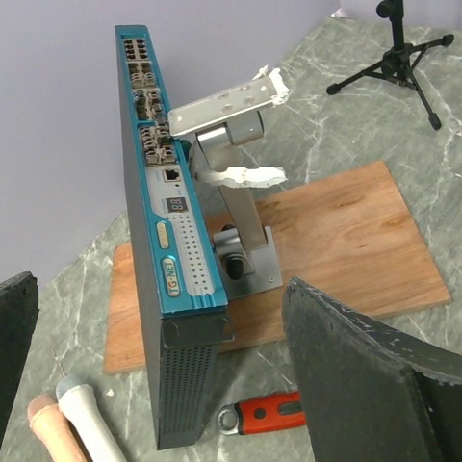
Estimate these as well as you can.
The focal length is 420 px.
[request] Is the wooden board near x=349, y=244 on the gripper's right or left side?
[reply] Right.
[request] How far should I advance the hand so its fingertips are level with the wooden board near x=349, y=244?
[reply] 0.24 metres.
